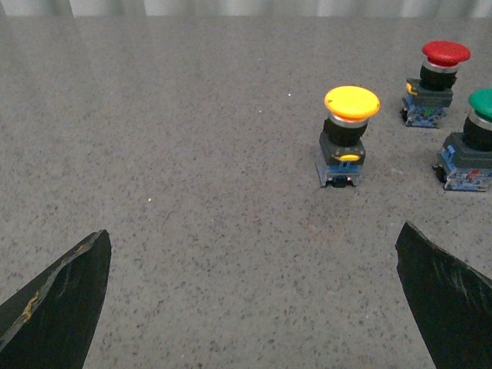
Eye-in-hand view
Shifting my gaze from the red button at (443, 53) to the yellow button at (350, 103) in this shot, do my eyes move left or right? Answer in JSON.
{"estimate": "left"}

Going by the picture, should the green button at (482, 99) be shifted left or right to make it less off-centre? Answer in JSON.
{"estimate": "left"}

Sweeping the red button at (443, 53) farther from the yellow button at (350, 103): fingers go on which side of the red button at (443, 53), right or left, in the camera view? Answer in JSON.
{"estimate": "left"}

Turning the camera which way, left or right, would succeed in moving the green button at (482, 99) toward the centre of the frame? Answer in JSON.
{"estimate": "right"}

